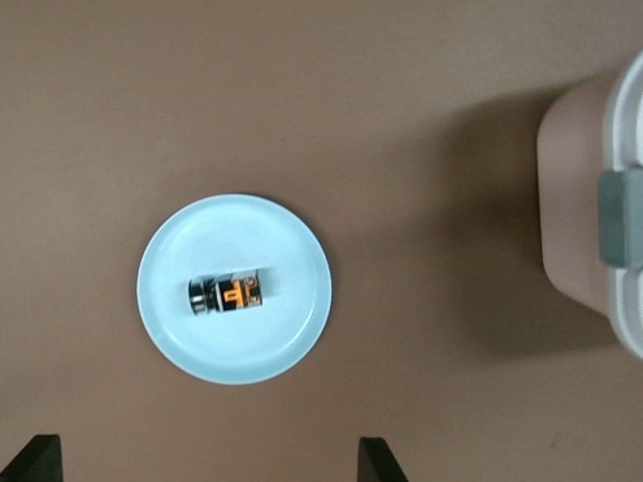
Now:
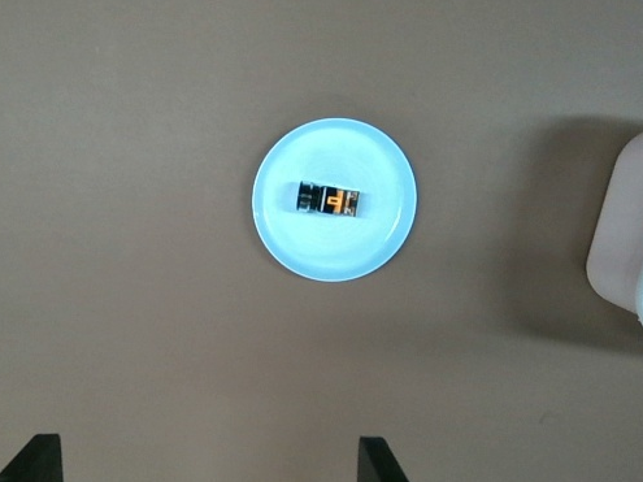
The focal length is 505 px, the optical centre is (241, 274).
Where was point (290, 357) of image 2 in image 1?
[252, 468]
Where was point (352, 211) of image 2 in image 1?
[257, 298]
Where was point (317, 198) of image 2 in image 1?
[212, 298]
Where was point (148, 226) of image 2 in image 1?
[42, 379]
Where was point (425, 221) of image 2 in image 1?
[347, 274]
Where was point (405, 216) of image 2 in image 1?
[322, 278]
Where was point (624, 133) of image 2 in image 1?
[535, 106]
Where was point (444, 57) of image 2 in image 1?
[303, 87]
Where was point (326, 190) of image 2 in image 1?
[219, 286]
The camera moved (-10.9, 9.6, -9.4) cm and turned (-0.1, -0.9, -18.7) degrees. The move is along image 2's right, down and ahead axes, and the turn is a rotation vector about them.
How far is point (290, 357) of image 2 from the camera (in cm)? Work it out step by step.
Match in image 1: (252, 468)
Lens distortion: small
With the camera's turn undone = (252, 468) rotated by (0.1, 0.9, 18.7) degrees = (197, 461)
Shift in y = 461 - 357 = 104 px
Pixels from centre = 461 - 274 = 187 px
Depth = (focal length × move down - pixels from centre × move ahead) / shift = (505 × 9.6 - 187 × (-9.4)) / 104 = (4848 - (-1757.8)) / 104 = 6605.8 / 104 = 63.5 cm
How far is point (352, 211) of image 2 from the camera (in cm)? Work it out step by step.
Match in image 1: (257, 298)
Lens distortion: small
With the camera's turn undone = (257, 298) rotated by (0.1, 0.9, 18.7) degrees = (256, 302)
Shift in x = 256 - 352 = -96 px
Pixels from centre = 256 - 241 = 15 px
Depth = (focal length × move right - pixels from centre × move ahead) / shift = (505 × (-10.9) - 15 × (-9.4)) / (-96) = (-5504.5 - (-141)) / (-96) = -5363.5 / (-96) = 55.9 cm
